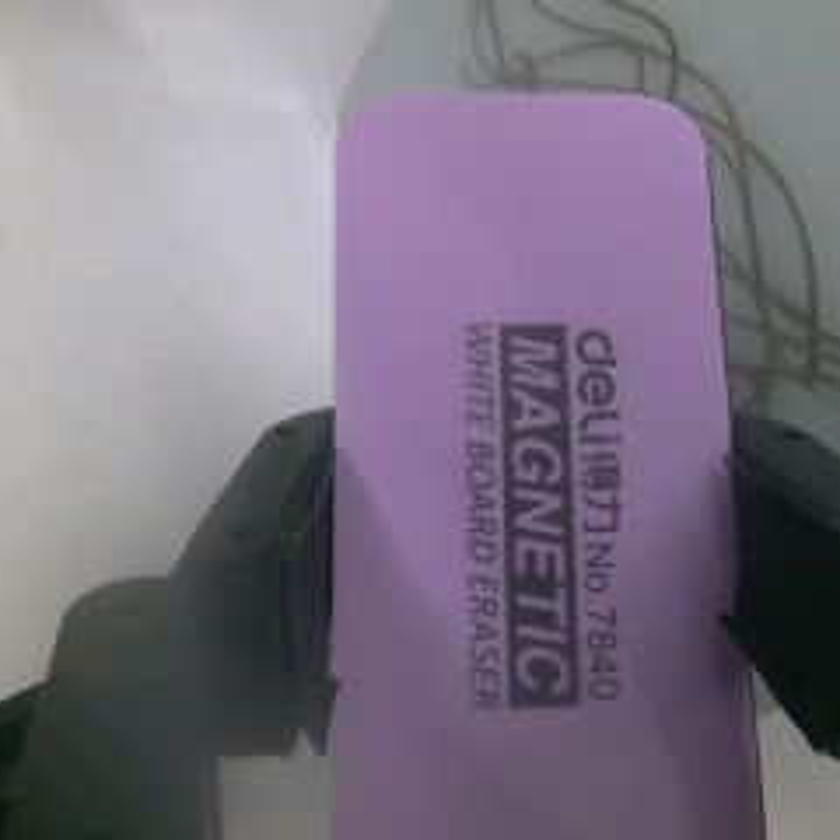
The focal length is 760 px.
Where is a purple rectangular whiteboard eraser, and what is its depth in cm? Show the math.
Pixel: (547, 719)
Opposite edges: (337, 467), (726, 467)
Size in the image = 726 - 337 = 389 px
True size ≈ 4.1 cm
Distance from the camera = focal length * true size / size in the image = 760 * 4.1 / 389 = 8.0 cm
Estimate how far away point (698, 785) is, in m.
0.075
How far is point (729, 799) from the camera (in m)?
0.075
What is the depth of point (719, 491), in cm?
8.0
